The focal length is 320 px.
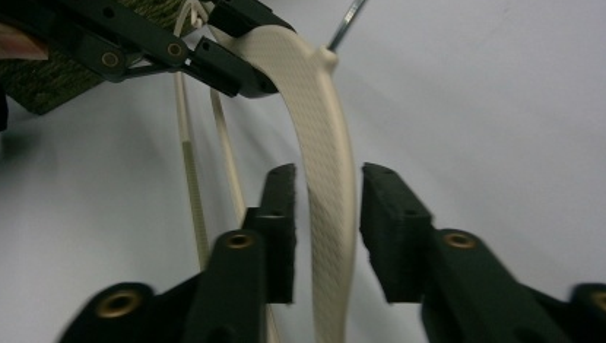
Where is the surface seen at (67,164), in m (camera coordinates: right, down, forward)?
(-0.172, -0.005, 0.230)

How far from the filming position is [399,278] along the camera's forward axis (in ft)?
0.25

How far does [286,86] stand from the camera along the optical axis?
113mm

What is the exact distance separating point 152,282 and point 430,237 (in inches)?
6.14

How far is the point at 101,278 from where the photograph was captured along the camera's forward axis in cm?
17.9

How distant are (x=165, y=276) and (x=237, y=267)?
133 millimetres

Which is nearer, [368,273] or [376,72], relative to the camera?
[368,273]

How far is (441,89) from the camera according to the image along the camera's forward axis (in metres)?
0.21

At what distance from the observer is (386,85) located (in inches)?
8.65

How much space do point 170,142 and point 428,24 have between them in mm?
215

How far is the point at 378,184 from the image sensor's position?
0.09 metres

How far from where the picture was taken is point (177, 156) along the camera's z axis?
0.22m

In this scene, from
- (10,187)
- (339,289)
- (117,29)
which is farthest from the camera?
(10,187)

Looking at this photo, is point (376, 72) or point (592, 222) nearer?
point (592, 222)

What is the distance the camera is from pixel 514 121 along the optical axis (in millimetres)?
189

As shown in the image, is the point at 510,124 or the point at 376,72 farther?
the point at 376,72

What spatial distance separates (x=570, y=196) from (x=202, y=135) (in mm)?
220

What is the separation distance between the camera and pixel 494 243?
0.16 m

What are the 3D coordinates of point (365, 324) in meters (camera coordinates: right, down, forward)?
(0.029, 0.071, 0.147)

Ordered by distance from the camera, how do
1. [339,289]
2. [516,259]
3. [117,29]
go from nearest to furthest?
[339,289]
[117,29]
[516,259]

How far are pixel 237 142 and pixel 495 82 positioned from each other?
0.17 metres

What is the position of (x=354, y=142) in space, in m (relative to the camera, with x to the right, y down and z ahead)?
(0.032, -0.018, 0.200)
